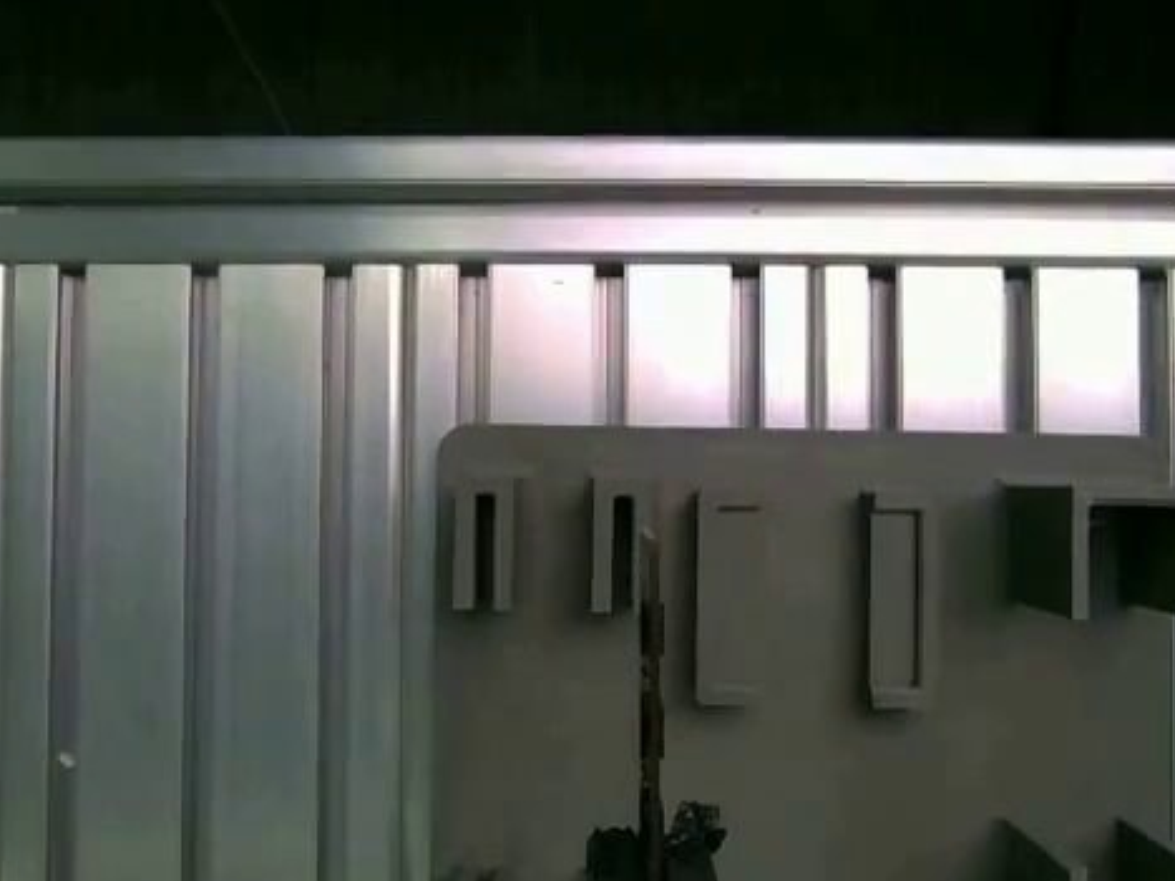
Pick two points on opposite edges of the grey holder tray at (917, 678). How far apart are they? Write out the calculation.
Physical span ≈ 20.6 cm
Edge pixels: (437, 710), (1169, 723)
Span in the image = sqrt((1169 - 437)^2 + (723 - 710)^2) = 732 px
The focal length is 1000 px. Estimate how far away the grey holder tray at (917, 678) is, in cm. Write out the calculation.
Distance = focal length * physical span / span in the image = 1000 * 20.6 / 732 = 28.1 cm
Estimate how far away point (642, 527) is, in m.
0.260
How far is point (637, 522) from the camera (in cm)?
26.0
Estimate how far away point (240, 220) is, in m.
0.291
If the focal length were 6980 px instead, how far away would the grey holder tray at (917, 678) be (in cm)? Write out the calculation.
Distance = focal length * physical span / span in the image = 6980 * 20.6 / 732 = 196.4 cm
